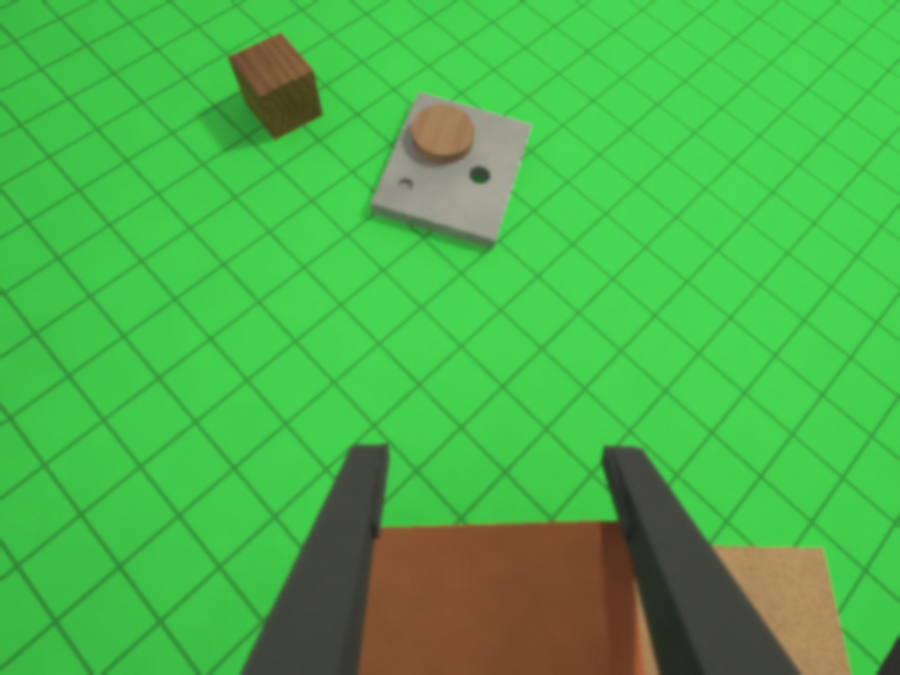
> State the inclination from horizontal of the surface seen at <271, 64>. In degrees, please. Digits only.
0
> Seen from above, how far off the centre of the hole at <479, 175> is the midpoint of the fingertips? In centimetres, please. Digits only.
17.8
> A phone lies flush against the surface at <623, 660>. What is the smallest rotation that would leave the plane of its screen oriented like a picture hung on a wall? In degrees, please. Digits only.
64
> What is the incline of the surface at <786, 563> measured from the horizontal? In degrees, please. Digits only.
0
